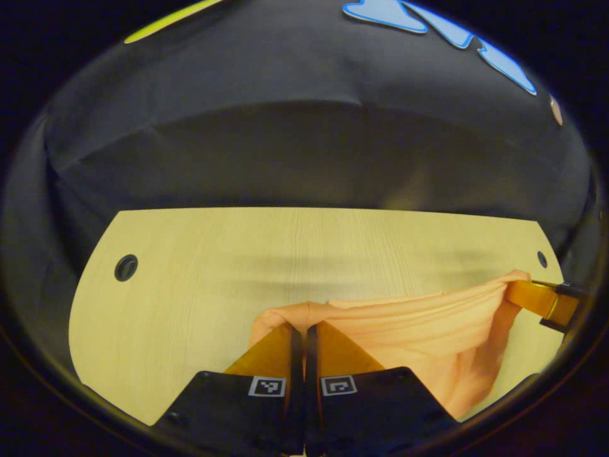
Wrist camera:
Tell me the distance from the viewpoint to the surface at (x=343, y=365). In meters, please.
0.079 meters
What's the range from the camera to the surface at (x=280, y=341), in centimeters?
10.7 centimeters
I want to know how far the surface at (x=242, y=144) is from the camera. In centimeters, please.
26.8 centimeters
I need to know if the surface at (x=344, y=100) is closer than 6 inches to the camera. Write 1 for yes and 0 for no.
0
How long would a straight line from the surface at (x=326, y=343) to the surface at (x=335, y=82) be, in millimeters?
308 millimeters
